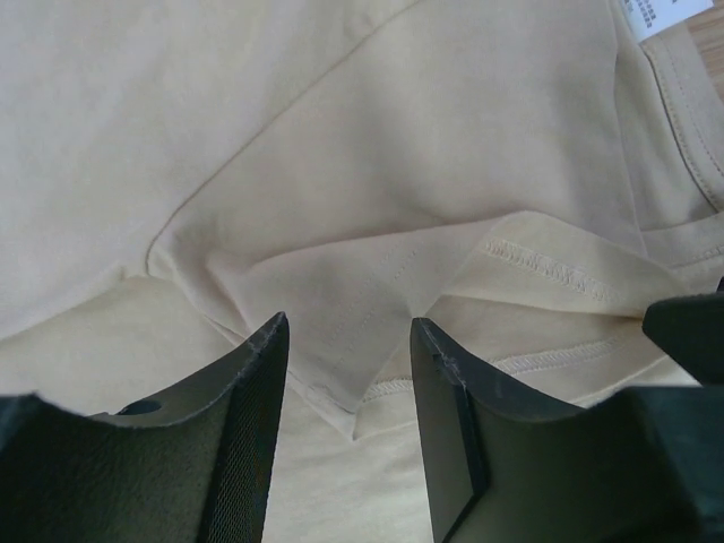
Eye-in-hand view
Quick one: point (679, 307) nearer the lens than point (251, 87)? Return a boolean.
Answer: True
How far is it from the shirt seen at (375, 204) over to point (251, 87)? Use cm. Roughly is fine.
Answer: 7 cm
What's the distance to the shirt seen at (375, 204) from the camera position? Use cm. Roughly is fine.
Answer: 18 cm
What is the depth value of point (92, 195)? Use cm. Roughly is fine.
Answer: 17 cm
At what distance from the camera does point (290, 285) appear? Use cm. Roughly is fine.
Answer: 16 cm
